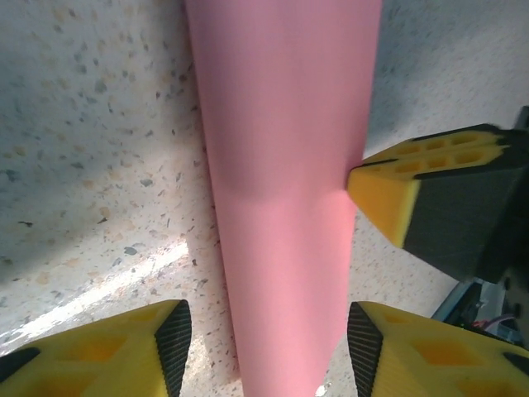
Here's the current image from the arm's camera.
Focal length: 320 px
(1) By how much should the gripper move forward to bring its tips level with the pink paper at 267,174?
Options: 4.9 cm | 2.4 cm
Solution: 4.9 cm
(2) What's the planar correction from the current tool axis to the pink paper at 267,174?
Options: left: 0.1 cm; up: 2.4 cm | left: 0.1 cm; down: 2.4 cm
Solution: left: 0.1 cm; up: 2.4 cm
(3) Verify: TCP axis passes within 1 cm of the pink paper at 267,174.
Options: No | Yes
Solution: No
